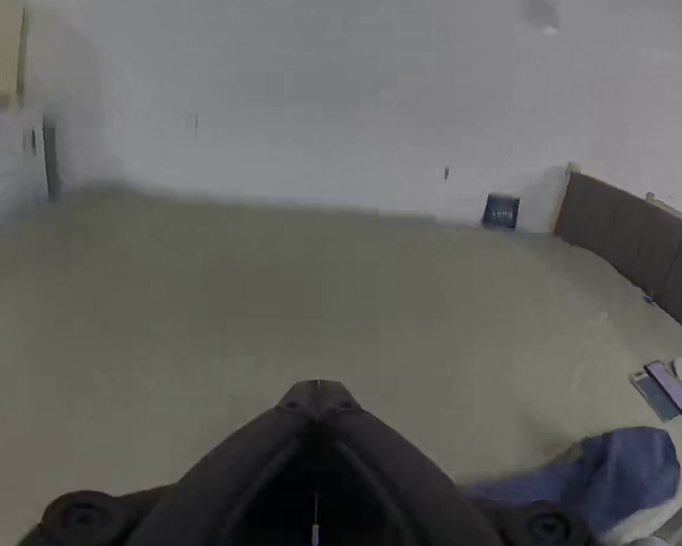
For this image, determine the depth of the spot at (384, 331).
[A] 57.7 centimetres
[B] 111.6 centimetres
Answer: A
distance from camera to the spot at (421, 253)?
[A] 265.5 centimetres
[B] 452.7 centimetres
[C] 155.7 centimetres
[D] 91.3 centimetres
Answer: D
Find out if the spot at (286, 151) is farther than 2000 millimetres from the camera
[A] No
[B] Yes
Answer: A
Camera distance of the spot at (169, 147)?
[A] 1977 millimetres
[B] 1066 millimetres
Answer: B
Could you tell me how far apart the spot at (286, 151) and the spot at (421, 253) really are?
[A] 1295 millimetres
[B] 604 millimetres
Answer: B
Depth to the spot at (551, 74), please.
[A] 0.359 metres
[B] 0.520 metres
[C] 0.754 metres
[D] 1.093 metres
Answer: D
